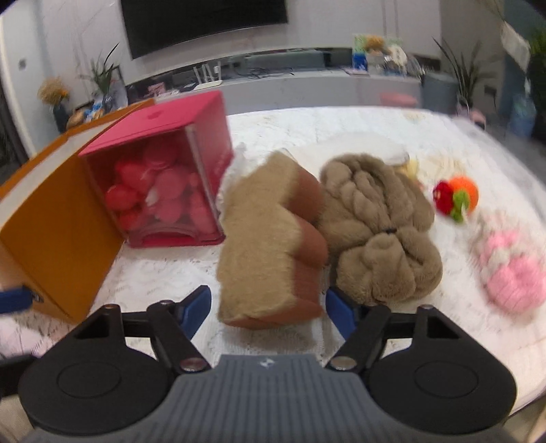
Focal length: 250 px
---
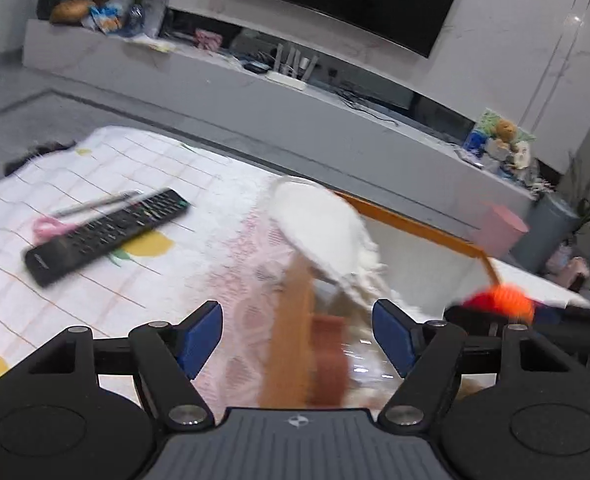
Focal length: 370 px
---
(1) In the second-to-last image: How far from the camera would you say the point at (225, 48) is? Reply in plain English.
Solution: I'd say 1.458 m.
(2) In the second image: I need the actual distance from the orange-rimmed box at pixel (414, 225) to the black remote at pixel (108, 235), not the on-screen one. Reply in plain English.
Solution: Roughly 0.329 m in a straight line.
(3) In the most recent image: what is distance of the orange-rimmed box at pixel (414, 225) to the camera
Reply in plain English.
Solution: Somewhere near 0.390 m.
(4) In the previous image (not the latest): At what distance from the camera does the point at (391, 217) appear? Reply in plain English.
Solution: It's about 0.161 m away.
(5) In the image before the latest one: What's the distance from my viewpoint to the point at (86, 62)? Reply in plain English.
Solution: It's 1.416 m away.
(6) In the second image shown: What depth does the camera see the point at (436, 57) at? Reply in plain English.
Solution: 1.615 m from the camera.
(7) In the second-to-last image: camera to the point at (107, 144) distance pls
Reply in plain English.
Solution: The point at (107, 144) sits about 0.167 m away.
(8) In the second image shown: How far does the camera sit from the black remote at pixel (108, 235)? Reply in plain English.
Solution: The black remote at pixel (108, 235) sits about 0.356 m away.
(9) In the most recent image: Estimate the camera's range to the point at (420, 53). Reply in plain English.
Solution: I'd estimate 1.538 m.
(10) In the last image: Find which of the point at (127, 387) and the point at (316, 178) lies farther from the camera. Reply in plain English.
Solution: The point at (316, 178), by depth.
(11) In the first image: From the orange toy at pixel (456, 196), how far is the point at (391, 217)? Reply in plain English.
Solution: Roughly 0.103 m in a straight line.
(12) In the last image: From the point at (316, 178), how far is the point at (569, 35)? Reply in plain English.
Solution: Close to 1.667 m.
